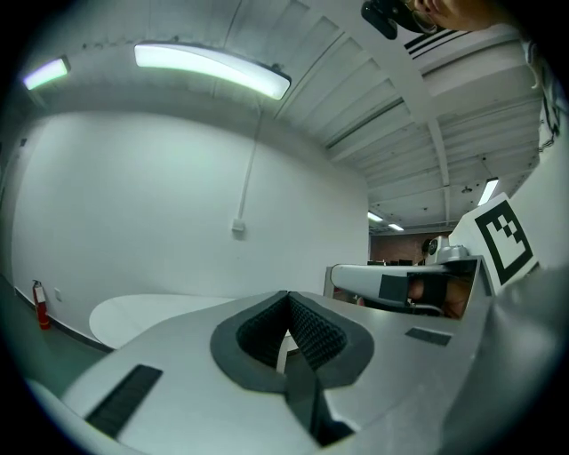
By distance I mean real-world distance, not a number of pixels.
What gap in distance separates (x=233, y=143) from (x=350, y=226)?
173.2 centimetres

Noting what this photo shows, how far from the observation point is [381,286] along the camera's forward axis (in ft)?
0.277

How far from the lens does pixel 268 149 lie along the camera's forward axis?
1.240 meters

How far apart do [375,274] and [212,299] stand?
110.2cm

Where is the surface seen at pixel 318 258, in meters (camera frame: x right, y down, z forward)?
(0.345, 0.362, 1.440)

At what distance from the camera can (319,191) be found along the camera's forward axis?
153.2 centimetres

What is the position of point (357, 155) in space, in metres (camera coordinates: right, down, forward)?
(1.069, -1.061, 1.774)

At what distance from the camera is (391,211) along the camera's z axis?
11.919ft

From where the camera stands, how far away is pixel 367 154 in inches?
66.41

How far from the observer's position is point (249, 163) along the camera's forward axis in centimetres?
113.7

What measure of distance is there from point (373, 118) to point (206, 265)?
7.142ft

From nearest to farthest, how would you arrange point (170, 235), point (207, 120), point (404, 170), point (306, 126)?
point (170, 235), point (207, 120), point (306, 126), point (404, 170)

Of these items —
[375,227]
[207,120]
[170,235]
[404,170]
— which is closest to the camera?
[170,235]

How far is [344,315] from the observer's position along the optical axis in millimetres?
67

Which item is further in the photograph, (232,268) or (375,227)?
(375,227)

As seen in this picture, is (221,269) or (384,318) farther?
(221,269)

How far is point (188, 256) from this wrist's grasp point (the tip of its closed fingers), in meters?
1.054

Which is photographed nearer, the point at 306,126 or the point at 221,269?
the point at 221,269

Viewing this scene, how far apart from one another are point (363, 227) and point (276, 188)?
5.019ft

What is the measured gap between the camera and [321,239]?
1482 mm

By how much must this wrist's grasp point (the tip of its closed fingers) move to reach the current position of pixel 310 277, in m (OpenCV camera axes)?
(0.238, 0.503, 1.251)

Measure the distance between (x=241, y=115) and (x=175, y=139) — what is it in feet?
2.253

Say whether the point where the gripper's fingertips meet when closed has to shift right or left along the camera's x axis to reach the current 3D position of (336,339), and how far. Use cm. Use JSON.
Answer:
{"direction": "right", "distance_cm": 1.8}

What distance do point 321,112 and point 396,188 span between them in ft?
7.688

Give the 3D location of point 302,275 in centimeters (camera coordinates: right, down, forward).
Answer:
(15.5, 51.5, 131.3)

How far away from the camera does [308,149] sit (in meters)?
1.519

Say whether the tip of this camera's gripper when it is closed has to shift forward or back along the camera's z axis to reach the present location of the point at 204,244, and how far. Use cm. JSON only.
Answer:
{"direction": "forward", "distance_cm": 80.5}
